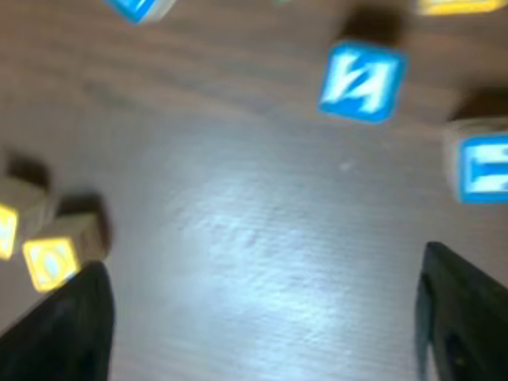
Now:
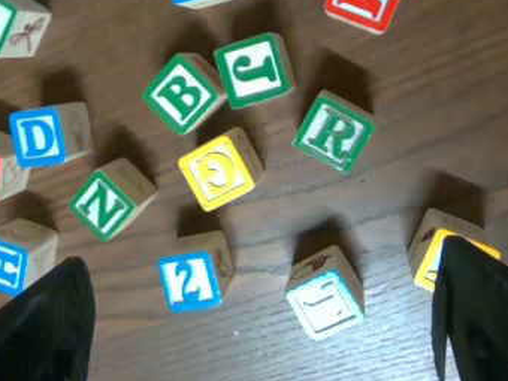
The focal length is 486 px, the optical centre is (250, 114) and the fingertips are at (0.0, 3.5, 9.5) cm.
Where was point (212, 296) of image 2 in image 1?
[375, 112]
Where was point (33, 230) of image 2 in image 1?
out of view
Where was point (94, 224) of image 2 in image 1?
out of view
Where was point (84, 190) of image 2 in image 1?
out of view
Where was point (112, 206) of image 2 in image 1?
out of view
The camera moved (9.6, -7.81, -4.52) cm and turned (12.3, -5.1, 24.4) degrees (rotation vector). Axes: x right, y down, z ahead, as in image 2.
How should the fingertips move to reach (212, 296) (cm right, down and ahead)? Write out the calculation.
In image 1: (375, 112)
Lens distortion: small
Without the rotation = (375, 112) rotated by (-12.3, 5.1, -24.4) degrees = (433, 153)
Parallax in x = 433 - 212 = 221 px
Pixels from centre = 433 - 250 = 183 px
Depth = (focal length · move right - pixels from centre · move ahead) / parallax = (486 · 9.6 - 183 · (-4.52)) / 221 = (4665.6 - (-827.16)) / 221 = 5492.76 / 221 = 24.9 cm
Right of the camera = (x - centre x) · depth / focal length = (212 - 250) · 24.9 / 486 = -1.9 cm
Down from the camera = (y - centre y) · depth / focal length = (296 - 114) · 24.9 / 486 = 9.3 cm
From the fingertips = (right, down, depth) - fingertips = (-1.9, 9.3, 24.9) - (0.0, 3.5, 9.5) = (-1.9, 5.8, 15.4) cm
Between the fingers? no
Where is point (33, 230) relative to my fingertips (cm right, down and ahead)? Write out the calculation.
In image 1: out of view, so can't triangulate
Estimated depth ≈ 29.1 cm
Right of the camera = (x - centre x) · depth / focal length = (33 - 250) · 29.1 / 486 = -13.0 cm
Down from the camera = (y - centre y) · depth / focal length = (230 - 114) · 29.1 / 486 = 6.9 cm
From the fingertips = (right, down, depth) - fingertips = (-13.0, 6.9, 29.1) - (0.0, 3.5, 9.5) = (-13.0, 3.4, 19.6) cm
Between the fingers? no
